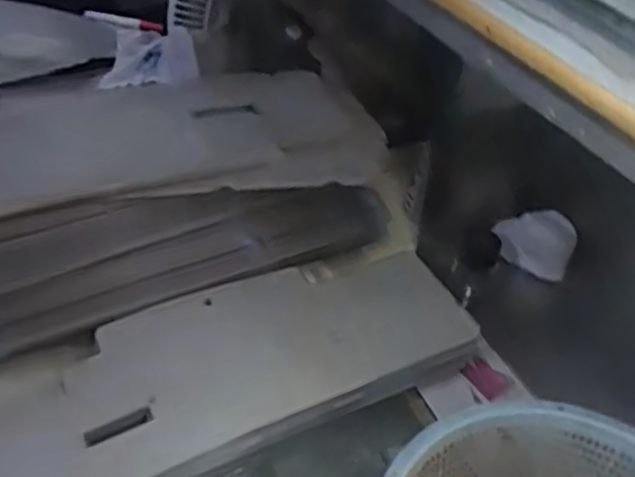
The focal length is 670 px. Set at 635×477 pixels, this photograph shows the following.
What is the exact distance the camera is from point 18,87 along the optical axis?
107.3 centimetres

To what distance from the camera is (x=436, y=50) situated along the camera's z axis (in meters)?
0.816

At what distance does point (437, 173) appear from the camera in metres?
0.731

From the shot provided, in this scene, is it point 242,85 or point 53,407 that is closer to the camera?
point 53,407

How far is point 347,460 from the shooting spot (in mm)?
632

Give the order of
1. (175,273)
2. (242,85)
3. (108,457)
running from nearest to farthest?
(108,457)
(175,273)
(242,85)

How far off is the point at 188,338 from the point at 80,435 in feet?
0.405

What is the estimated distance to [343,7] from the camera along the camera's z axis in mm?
914

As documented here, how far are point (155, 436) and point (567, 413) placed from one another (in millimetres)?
313

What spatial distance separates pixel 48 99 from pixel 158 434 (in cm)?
68.8

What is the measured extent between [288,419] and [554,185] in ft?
1.502

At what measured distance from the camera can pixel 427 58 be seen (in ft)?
2.774

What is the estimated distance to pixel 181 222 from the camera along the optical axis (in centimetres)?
60.8

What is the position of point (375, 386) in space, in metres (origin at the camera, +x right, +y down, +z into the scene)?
(0.050, 0.126, 0.572)

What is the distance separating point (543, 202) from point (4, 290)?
598 mm

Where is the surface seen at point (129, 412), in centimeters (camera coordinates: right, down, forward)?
(-14.7, 13.6, 52.4)

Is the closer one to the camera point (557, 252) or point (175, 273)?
point (175, 273)

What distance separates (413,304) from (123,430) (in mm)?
277

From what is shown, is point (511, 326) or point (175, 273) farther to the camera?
point (511, 326)

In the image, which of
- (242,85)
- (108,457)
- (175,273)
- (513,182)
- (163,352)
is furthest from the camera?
(513,182)

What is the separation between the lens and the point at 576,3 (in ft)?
1.177

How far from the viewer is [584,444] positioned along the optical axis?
0.512 m

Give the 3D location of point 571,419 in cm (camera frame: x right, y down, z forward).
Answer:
(19.2, 13.7, 50.7)
